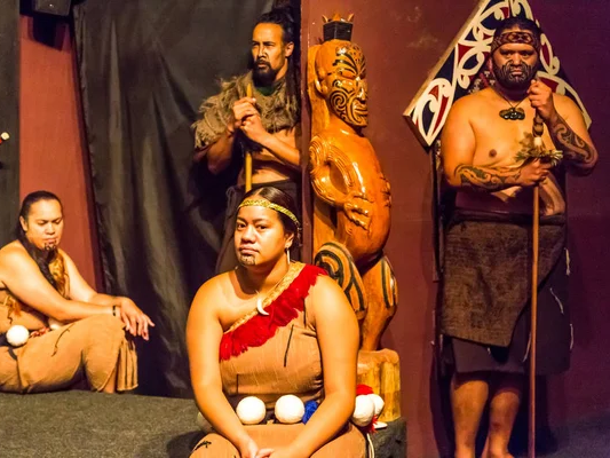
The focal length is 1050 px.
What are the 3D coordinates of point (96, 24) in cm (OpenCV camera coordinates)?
(-106, -104, 534)

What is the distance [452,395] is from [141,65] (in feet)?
7.43

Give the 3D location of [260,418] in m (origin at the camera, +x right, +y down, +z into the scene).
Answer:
(-0.13, 0.56, 3.08)

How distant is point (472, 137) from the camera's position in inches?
161

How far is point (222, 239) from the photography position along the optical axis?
5004mm

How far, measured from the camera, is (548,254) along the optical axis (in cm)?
417

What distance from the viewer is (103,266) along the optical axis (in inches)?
212

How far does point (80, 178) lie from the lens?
5.57 m

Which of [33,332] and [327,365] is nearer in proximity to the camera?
[327,365]

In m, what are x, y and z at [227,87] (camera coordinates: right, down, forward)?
(-0.35, -0.64, 4.73)

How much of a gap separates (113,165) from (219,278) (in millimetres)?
2264

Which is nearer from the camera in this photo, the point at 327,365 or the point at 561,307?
the point at 327,365

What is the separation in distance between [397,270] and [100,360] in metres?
1.40

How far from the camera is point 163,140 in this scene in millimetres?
5145

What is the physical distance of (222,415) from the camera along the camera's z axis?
3.01 m

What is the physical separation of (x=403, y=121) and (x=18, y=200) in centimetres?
211

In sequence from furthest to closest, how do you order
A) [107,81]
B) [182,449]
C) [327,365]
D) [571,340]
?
[107,81], [571,340], [182,449], [327,365]

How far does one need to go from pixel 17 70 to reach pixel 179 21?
2.86 feet

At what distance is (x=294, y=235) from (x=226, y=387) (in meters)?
0.51

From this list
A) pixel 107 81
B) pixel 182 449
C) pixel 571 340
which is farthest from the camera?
pixel 107 81

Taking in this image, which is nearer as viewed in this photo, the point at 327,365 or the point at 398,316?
the point at 327,365

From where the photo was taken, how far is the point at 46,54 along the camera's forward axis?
5.45m

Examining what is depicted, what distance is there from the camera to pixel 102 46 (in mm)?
5318
